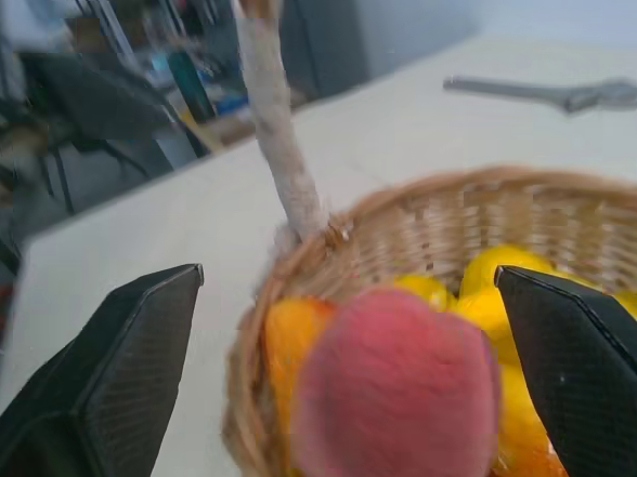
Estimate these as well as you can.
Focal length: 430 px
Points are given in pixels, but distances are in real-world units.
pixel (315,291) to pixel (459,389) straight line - 10.1 cm
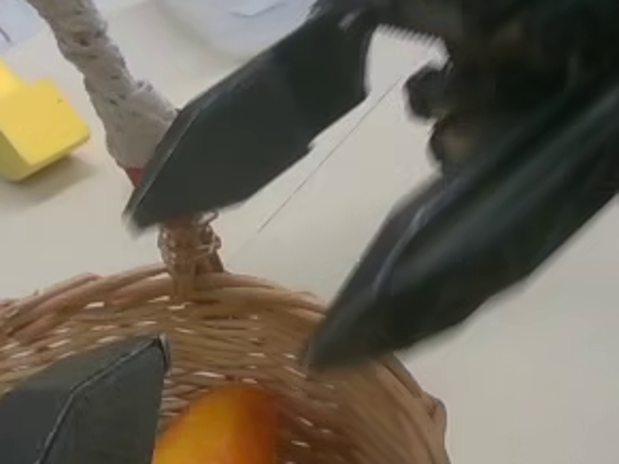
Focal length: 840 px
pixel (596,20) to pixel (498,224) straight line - 4.7 cm
